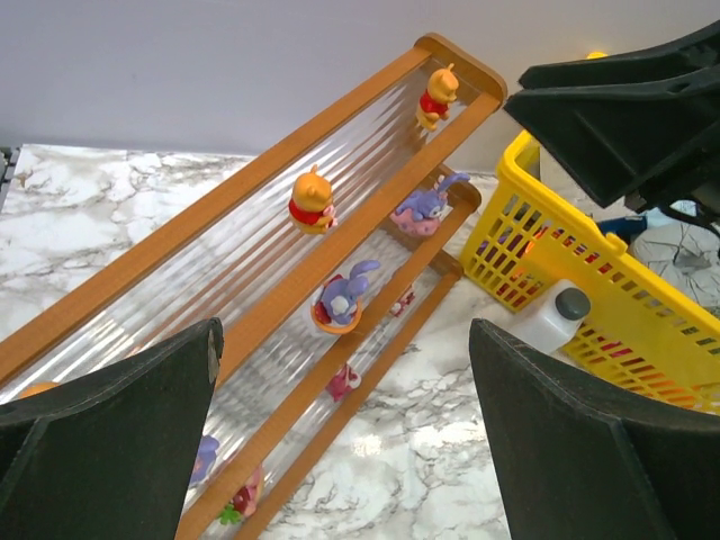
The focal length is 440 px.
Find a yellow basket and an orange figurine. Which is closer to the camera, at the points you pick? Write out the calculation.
Yellow basket: at (648, 340), depth: about 52.1 cm
Orange figurine: at (443, 84), depth: about 36.2 cm
Comparison: 36.2 < 52.1
Answer: orange figurine
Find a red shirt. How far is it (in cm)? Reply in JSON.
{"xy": [429, 106], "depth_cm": 37.9}
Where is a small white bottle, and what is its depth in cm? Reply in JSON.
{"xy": [548, 323], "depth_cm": 48.3}
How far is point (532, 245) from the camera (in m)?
0.54
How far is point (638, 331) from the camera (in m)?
0.52
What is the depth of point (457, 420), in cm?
57.7
